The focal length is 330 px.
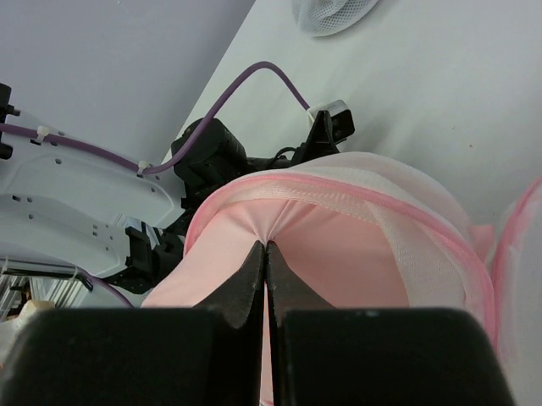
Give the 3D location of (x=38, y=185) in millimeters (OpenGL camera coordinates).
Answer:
(-216, 17, -307)

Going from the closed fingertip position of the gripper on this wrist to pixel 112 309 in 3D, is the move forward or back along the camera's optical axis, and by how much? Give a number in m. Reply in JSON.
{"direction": "back", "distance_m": 0.114}

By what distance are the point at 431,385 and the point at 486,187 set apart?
0.364 meters

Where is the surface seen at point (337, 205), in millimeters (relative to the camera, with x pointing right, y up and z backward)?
(33, -1, -159)

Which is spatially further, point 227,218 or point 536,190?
point 536,190

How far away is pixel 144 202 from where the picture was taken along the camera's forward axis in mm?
365

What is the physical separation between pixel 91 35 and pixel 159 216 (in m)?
0.445

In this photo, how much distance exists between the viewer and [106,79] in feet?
2.153

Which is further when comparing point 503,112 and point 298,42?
point 298,42

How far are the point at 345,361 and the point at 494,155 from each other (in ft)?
1.245

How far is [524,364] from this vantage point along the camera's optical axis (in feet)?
0.910

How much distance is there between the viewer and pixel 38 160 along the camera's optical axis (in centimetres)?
29.3

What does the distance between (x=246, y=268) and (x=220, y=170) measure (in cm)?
24.8

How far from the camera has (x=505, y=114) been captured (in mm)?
336

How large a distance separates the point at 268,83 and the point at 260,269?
0.531 m

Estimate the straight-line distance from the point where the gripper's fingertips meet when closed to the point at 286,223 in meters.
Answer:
0.017

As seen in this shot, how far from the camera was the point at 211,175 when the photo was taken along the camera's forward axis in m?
0.354

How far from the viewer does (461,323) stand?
33mm

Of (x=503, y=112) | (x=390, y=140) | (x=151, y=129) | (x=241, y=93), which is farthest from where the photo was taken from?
(x=151, y=129)

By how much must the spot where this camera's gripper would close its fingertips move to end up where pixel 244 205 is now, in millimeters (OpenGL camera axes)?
(-11, 20, -20)

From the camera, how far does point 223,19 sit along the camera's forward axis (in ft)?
2.384

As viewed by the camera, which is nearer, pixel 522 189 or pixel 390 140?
pixel 522 189

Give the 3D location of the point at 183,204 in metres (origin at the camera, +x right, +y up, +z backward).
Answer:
(-0.098, 0.000, -0.379)

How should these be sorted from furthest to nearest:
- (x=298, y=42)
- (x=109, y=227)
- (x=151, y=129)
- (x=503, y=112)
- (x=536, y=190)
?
(x=151, y=129) → (x=298, y=42) → (x=109, y=227) → (x=503, y=112) → (x=536, y=190)

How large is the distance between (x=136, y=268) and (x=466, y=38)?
0.520 meters

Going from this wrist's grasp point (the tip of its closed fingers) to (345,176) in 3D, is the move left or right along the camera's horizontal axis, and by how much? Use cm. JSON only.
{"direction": "right", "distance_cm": 3.8}

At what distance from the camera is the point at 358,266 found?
0.521 feet
